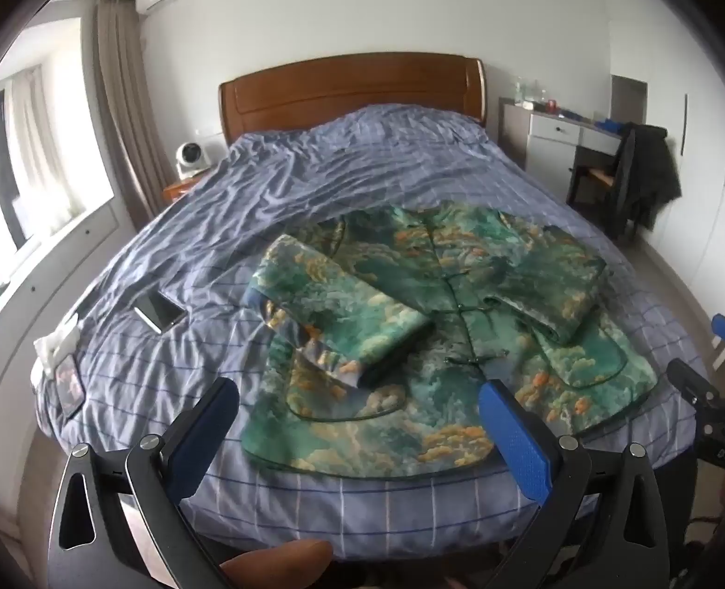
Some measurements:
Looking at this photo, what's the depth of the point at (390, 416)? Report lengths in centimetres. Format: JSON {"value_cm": 29.5}
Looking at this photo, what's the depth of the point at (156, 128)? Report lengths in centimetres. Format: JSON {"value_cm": 170.9}
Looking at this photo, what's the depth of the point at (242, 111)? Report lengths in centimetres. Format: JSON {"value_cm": 163.0}
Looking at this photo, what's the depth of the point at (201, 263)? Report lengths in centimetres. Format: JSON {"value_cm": 59.1}
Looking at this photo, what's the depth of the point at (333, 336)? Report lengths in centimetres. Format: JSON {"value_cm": 37.1}
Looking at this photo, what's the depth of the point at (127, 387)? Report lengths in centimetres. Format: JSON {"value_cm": 35.3}
